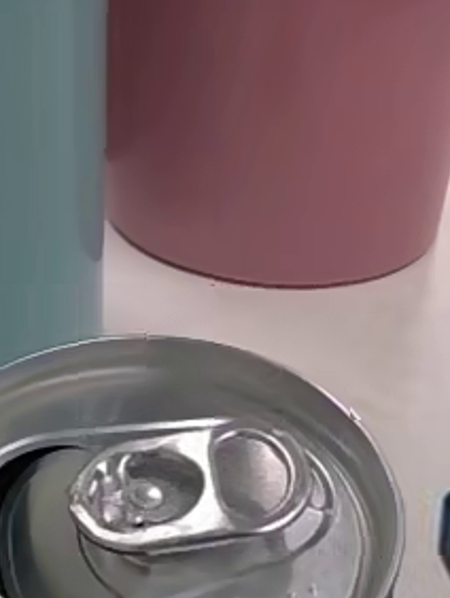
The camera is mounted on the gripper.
Query: I need to know which is nearer the camera, pixel (143, 416) or pixel (7, 128). Use a full sentence.
Result: In this photo, of pixel (143, 416) and pixel (7, 128), the one closer to the camera is pixel (143, 416).
Query: Pixel (115, 75) or pixel (83, 191): which one is nearer the camera? Use a full sentence.
Result: Of pixel (83, 191) and pixel (115, 75), the one nearer the lens is pixel (83, 191).
Query: Camera-to-pixel (26, 391) range (cm)? Tell me briefly.
Result: The camera is separated from pixel (26, 391) by 9.9 centimeters.
Query: How far does the camera sit from pixel (7, 62) (cm)? Use a full sentence.
Result: Seen from the camera, pixel (7, 62) lies at a depth of 17.8 centimeters.
Query: Length of the straight line joining pixel (26, 391) and pixel (7, 62) (cm)? Tell me briefly.
Result: distance from pixel (26, 391) to pixel (7, 62) is roughly 10.3 centimeters
Query: Please determine how far apart pixel (115, 75) and pixel (230, 75) are. In cm, please. Tell me briefly.
Result: The 3D distance between pixel (115, 75) and pixel (230, 75) comes to 4.8 centimeters.
Query: how far away is pixel (143, 416) from pixel (83, 191)
In cm, please. Use a full sentence.
Result: The segment joining pixel (83, 191) and pixel (143, 416) has a length of 13.6 centimeters.
Query: the depth at pixel (230, 75) (cm)? Tell me briefly.
Result: The depth of pixel (230, 75) is 28.0 centimeters.
